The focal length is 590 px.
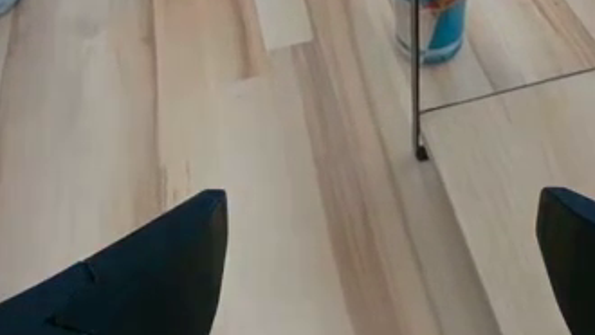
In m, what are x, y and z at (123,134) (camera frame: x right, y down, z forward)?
(-0.135, -0.027, 0.466)

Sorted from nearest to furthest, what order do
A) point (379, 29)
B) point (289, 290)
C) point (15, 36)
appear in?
point (289, 290)
point (379, 29)
point (15, 36)

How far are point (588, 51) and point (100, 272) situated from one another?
44.9 centimetres

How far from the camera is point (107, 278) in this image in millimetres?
73

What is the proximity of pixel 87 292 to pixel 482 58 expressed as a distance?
425mm

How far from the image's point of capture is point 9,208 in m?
0.447

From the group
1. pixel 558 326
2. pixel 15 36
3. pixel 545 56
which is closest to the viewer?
pixel 558 326

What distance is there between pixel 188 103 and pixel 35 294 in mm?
412

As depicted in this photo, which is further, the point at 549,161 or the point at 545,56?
the point at 545,56

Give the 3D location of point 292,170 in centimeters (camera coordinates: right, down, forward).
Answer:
(-0.3, 0.1, 42.3)

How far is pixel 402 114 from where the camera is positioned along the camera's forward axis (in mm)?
432

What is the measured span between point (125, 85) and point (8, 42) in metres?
0.142

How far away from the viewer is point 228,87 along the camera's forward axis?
0.473m

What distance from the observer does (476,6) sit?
0.476 metres

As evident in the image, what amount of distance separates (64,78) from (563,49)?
1.358ft

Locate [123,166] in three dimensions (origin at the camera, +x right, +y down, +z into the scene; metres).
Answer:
(-0.129, -0.002, 0.449)

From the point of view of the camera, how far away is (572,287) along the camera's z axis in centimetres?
9.5

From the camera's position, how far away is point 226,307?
380 millimetres

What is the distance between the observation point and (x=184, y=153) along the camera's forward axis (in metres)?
0.446

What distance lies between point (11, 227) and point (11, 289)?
0.158ft

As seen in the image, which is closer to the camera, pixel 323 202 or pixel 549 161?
pixel 549 161

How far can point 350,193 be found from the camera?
0.406 m
